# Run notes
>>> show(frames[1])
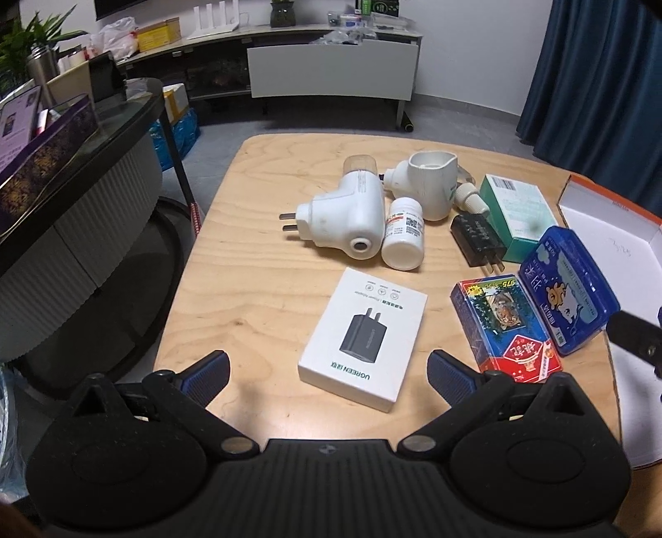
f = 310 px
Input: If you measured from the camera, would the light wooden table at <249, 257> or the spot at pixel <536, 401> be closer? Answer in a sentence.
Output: Of the light wooden table at <249, 257> and the spot at pixel <536, 401>, the shallower in depth is the spot at pixel <536, 401>.
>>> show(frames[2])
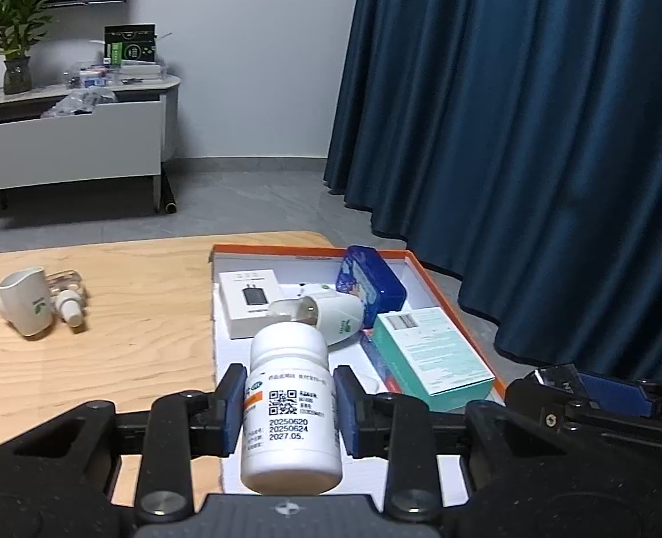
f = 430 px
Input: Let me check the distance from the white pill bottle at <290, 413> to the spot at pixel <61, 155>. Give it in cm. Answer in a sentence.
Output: In the real scene, the white pill bottle at <290, 413> and the spot at pixel <61, 155> are separated by 125.4 centimetres, point to point.
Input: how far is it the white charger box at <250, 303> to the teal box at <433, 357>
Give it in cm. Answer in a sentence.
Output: The distance of the white charger box at <250, 303> from the teal box at <433, 357> is about 17.6 centimetres.
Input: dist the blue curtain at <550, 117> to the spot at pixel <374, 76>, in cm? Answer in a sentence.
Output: A string stretched from the blue curtain at <550, 117> to the spot at pixel <374, 76> would measure 73.8 centimetres.
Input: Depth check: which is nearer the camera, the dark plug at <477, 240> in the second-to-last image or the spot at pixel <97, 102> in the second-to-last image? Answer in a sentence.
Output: Looking at the dark plug at <477, 240> in the second-to-last image and the spot at pixel <97, 102> in the second-to-last image, what sits nearer the lens is the dark plug at <477, 240> in the second-to-last image.
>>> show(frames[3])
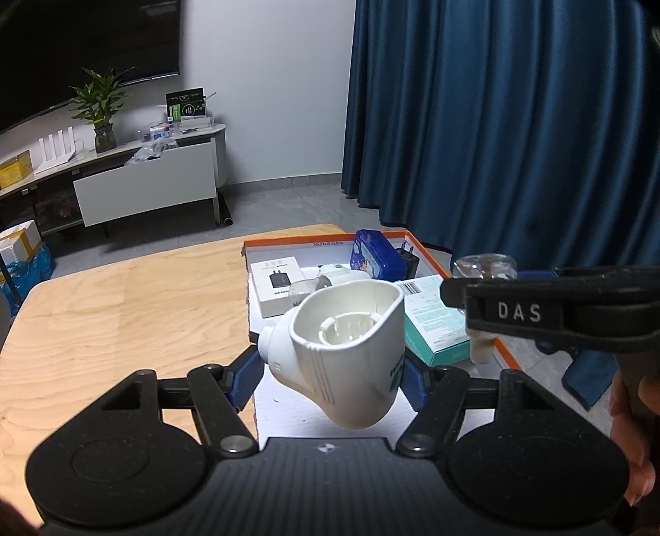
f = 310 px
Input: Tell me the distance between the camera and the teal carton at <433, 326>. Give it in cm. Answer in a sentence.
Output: The teal carton at <433, 326> appears at a camera distance of 27.2 centimetres.
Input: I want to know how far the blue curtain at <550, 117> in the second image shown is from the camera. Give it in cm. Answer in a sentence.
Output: The blue curtain at <550, 117> in the second image shown lies at roughly 90.1 centimetres from the camera.
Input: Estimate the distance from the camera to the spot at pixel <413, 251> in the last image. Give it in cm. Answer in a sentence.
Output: Seen from the camera, the spot at pixel <413, 251> in the last image lies at a depth of 44.1 centimetres.
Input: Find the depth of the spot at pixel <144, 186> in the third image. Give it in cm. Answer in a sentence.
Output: The range from the camera to the spot at pixel <144, 186> in the third image is 100.8 centimetres.
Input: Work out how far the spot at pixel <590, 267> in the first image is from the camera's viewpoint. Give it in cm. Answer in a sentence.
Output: The spot at pixel <590, 267> in the first image sits 16.3 centimetres from the camera.
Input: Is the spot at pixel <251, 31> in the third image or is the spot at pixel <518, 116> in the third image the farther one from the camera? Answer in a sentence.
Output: Of the spot at pixel <251, 31> in the third image and the spot at pixel <518, 116> in the third image, the camera is farther from the spot at pixel <251, 31> in the third image.
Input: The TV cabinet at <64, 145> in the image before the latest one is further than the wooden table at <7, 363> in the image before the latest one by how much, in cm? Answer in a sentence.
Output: Subtracting the depth of the wooden table at <7, 363> in the image before the latest one from that of the TV cabinet at <64, 145> in the image before the latest one gives 72.8 centimetres.
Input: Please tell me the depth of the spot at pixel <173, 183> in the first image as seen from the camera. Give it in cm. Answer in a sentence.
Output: The spot at pixel <173, 183> in the first image has a depth from the camera of 95.0 centimetres.
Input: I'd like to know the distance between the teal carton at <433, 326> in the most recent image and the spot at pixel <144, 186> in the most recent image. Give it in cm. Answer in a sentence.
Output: The segment joining the teal carton at <433, 326> in the most recent image and the spot at pixel <144, 186> in the most recent image has a length of 117.2 centimetres.
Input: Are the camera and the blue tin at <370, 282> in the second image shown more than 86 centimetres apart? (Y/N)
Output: N
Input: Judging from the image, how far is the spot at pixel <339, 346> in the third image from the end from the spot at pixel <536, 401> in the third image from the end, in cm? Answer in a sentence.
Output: The distance separating the spot at pixel <339, 346> in the third image from the end and the spot at pixel <536, 401> in the third image from the end is roughly 10.7 centimetres.
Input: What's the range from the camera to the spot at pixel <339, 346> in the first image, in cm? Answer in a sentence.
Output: Relative to the camera, the spot at pixel <339, 346> in the first image sits at a depth of 16.3 centimetres.
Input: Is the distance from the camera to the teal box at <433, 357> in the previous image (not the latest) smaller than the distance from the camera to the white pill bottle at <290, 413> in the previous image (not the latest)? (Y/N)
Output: N
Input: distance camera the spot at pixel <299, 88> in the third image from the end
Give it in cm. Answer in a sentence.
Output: Measured from the camera, the spot at pixel <299, 88> in the third image from the end is 96.7 centimetres away.
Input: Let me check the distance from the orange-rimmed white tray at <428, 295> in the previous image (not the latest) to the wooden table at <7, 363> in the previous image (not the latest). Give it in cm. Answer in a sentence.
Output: The direct distance between the orange-rimmed white tray at <428, 295> in the previous image (not the latest) and the wooden table at <7, 363> in the previous image (not the latest) works out to 43.2 centimetres.
